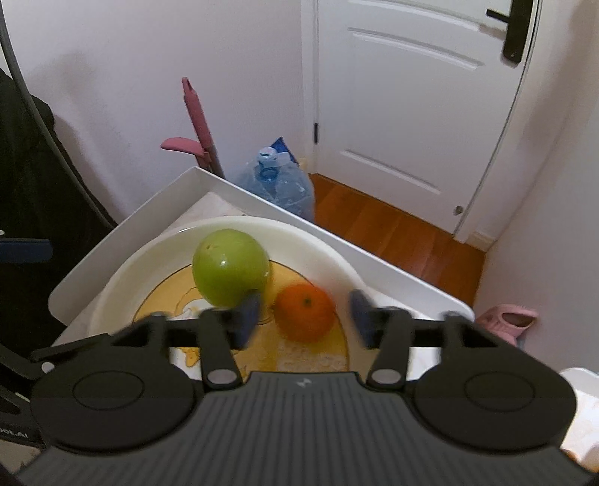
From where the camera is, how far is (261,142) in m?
1.070

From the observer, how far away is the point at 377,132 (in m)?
1.066

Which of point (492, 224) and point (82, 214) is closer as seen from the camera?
point (82, 214)

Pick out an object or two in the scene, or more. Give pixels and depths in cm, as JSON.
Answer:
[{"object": "duck-print plate", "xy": [123, 269], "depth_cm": 18.0}, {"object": "smooth glazed plate", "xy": [149, 258], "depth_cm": 19.4}, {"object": "orange", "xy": [305, 312], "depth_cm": 16.5}, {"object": "green apple", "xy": [230, 267], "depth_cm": 16.4}]

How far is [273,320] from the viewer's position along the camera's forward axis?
18.9cm

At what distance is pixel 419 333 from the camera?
0.283 ft

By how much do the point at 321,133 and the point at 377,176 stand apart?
0.327 metres

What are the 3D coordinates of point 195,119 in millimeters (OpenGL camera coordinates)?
(-153, 162, -358)

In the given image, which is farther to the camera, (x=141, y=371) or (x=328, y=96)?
(x=328, y=96)

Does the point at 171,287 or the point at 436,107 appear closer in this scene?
the point at 171,287

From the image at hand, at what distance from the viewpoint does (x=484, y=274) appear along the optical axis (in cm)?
100.3

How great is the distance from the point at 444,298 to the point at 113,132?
2.390ft

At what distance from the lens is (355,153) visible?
3.978 ft

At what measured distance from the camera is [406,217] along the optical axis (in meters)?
1.262

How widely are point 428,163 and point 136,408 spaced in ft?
3.813

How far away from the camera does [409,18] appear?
66.1 centimetres

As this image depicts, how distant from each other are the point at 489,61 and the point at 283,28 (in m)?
0.718

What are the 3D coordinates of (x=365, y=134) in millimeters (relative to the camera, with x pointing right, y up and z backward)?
(266, 413, -1107)
